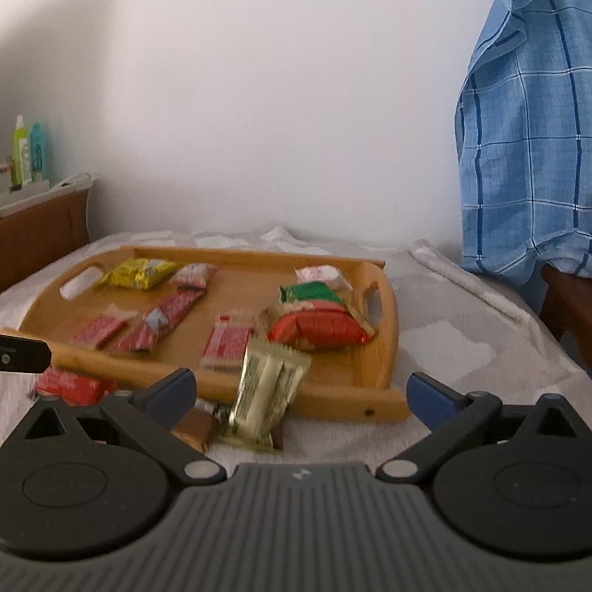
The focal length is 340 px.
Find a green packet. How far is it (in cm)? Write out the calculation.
Pixel: (312, 290)
Edge pixels: (280, 292), (334, 292)
Apparent size = 334 - 280 = 54 px
Actual size: about 5.3 cm
Depth = focal length * actual size / apparent size = 340 * 5.3 / 54 = 33.4 cm
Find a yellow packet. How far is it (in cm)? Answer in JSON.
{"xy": [140, 274], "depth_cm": 35.2}
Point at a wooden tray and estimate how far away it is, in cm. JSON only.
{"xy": [333, 391], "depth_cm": 20.6}
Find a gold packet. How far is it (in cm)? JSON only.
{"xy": [274, 369], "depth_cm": 19.6}
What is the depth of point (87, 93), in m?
0.60
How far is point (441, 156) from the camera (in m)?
0.56
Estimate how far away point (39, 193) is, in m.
0.53
